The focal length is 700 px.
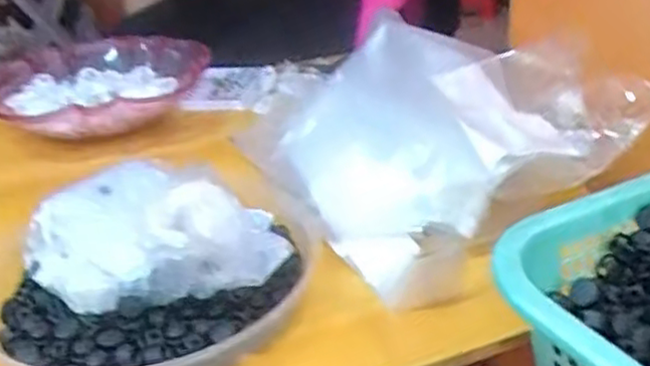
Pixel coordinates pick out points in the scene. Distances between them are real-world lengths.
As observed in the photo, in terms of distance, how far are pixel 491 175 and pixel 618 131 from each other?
12.7 cm

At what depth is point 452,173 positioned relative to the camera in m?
0.55

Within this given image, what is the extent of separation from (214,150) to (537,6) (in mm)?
478

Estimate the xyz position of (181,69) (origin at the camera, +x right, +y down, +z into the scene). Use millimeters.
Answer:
(-180, -142, 890)

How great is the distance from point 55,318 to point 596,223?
35.4 cm

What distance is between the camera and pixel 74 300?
1.569 feet

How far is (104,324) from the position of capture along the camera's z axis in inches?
18.55

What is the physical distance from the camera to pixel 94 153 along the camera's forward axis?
755 mm

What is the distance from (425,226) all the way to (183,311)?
188mm

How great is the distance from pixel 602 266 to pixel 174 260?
262 mm

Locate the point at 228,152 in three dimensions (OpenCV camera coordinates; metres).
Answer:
(-0.097, -0.031, 0.711)

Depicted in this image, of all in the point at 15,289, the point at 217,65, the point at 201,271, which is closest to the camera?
the point at 201,271

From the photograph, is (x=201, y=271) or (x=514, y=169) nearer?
(x=201, y=271)

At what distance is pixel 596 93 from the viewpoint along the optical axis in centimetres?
56.8

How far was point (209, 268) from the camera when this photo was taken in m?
0.46

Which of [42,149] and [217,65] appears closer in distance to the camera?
[42,149]

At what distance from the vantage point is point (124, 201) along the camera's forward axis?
500 mm

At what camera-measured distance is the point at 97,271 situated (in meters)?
0.48

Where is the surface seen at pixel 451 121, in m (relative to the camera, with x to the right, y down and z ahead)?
(0.103, -0.050, 0.568)

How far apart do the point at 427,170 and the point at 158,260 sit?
233mm

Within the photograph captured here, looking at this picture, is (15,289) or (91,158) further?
(91,158)

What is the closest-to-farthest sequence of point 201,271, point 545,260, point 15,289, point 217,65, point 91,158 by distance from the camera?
point 545,260 → point 201,271 → point 15,289 → point 91,158 → point 217,65

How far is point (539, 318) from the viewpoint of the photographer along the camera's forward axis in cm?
32.3
